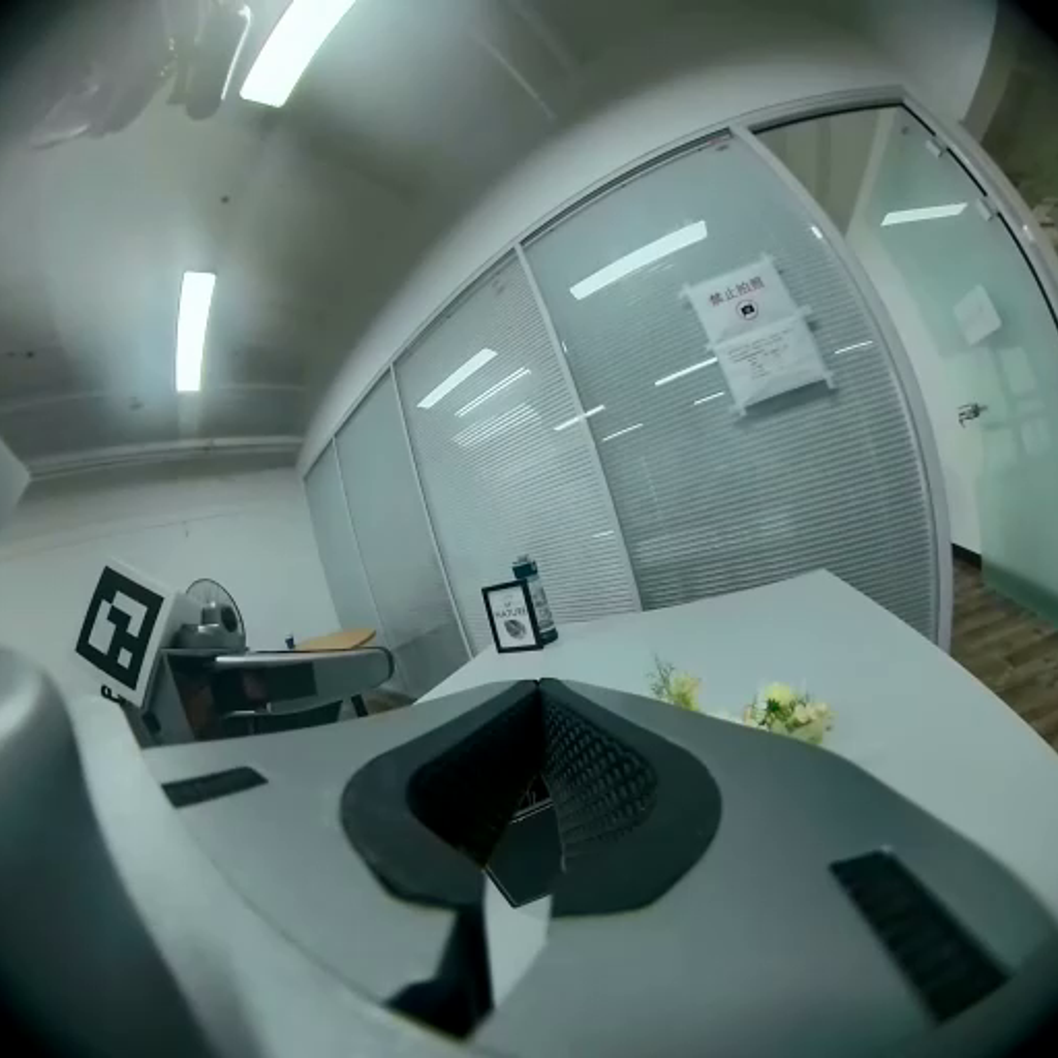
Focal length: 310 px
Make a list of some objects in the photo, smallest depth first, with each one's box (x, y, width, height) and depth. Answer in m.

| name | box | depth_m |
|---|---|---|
| white paper sign | [715, 312, 116, 99] | 0.785 |
| white paper sign | [684, 256, 114, 89] | 0.810 |
| black framed sign | [481, 581, 62, 72] | 0.873 |

